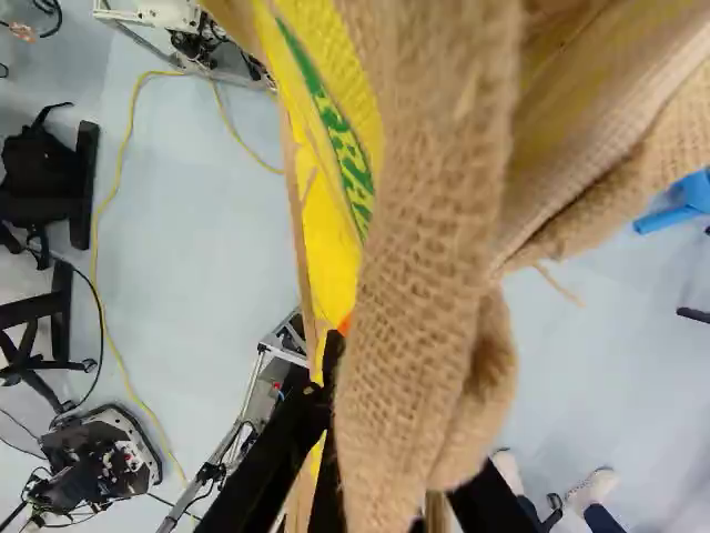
Question: How far off is the point at 121,354 from whoever took this picture, in m?
Answer: 1.40 m

Question: How far does the camera sit from the point at 98,240, in m?
Answer: 1.27 m

Question: How far into the scene is the point at 544,455, counting from the camera, in m?
Answer: 1.31 m

Question: Which has more distance from the camera: the point at 263,110 or the point at 570,434?
Answer: The point at 570,434

Question: Depth to the point at 237,354, please. I need it in m.
Answer: 1.34 m

